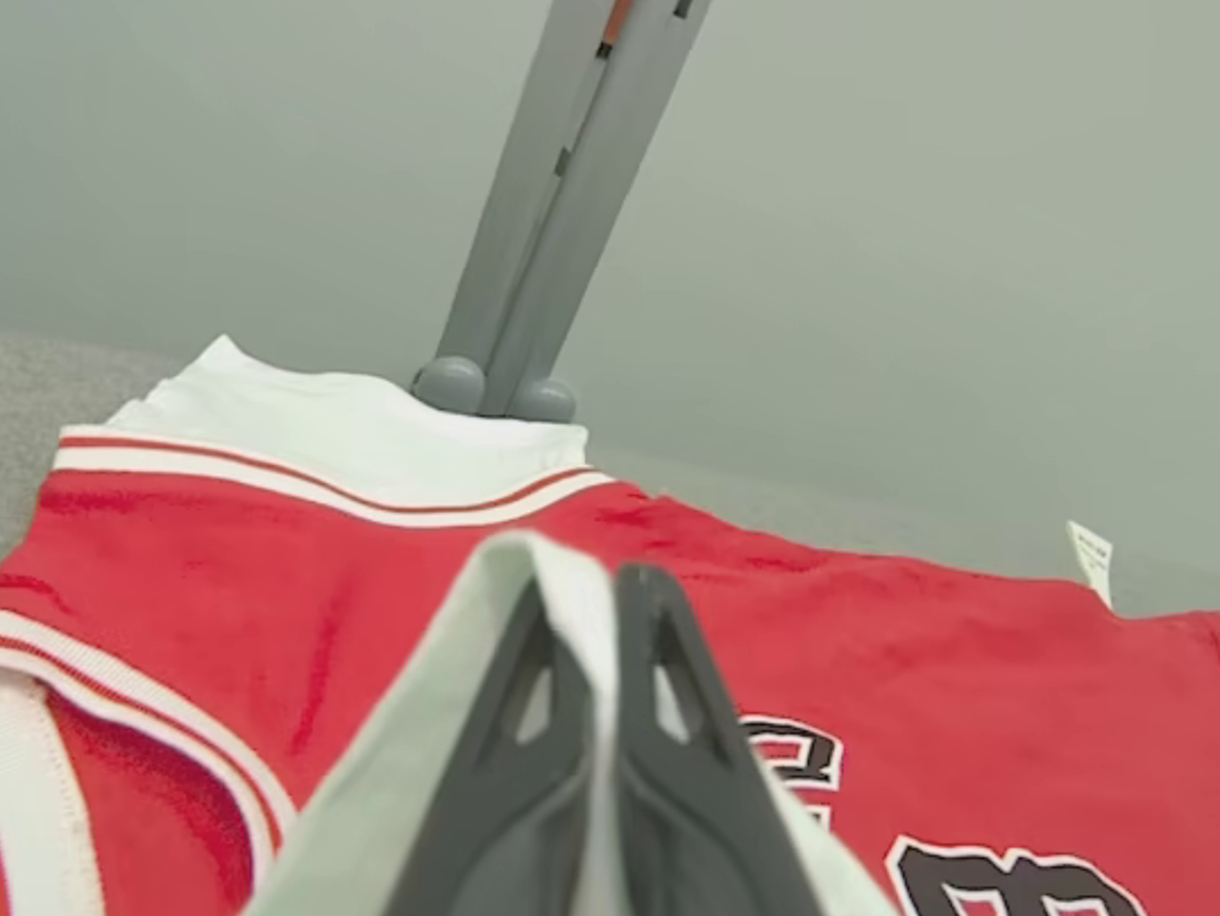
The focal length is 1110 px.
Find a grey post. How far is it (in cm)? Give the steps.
Position in the image: (592, 78)
Endpoints: (536, 51), (670, 101)
Span in the image = sqrt((670 - 536)^2 + (101 - 51)^2) = 143 px
Physical span: about 7.8 cm
Distance from the camera = focal length * physical span / span in the image = 1110 * 7.8 / 143 = 60.5 cm
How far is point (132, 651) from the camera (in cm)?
22.8
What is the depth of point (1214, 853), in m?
0.316
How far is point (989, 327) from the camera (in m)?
0.753
